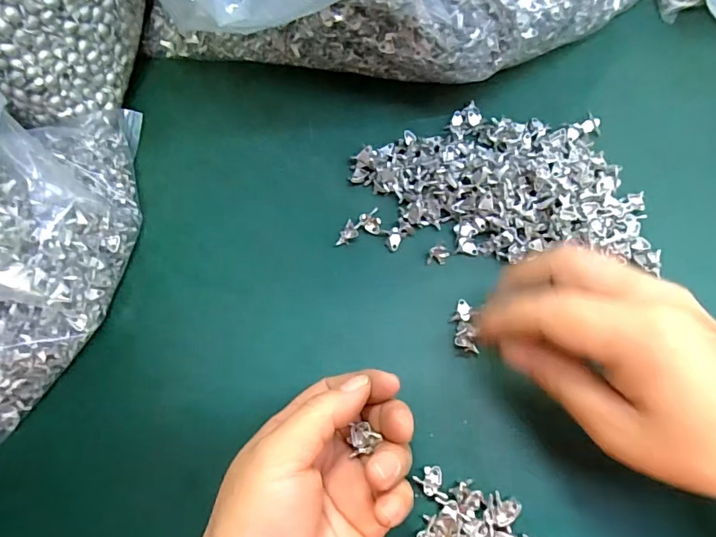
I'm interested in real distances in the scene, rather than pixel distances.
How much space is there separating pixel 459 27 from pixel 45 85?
23.8 centimetres

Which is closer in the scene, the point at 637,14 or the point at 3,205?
the point at 3,205

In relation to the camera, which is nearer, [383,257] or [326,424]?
[326,424]

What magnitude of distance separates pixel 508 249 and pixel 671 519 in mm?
161

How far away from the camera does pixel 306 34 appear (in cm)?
28.0

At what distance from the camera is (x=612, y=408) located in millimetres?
185

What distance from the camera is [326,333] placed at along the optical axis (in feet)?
0.896

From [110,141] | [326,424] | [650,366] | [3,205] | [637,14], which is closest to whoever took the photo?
[650,366]

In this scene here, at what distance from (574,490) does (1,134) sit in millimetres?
351

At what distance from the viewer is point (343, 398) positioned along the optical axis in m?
0.212

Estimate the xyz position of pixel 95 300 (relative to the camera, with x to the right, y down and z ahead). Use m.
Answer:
(-0.147, 0.018, 0.266)

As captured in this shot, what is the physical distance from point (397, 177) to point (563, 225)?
3.95 inches

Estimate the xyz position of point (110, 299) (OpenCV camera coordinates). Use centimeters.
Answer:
(-14.4, 1.8, 27.6)

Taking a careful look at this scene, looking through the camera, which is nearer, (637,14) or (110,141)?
(110,141)

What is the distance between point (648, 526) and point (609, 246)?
14.8cm

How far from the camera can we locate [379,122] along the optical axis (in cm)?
31.6

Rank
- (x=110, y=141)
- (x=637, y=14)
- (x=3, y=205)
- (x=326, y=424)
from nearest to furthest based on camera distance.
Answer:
1. (x=326, y=424)
2. (x=3, y=205)
3. (x=110, y=141)
4. (x=637, y=14)

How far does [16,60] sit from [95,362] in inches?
6.72

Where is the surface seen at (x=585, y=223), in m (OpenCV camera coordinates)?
(0.132, -0.026, 0.277)

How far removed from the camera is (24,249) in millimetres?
249

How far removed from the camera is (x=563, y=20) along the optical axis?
0.928 feet

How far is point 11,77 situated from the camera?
266mm

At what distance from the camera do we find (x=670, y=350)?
166 millimetres
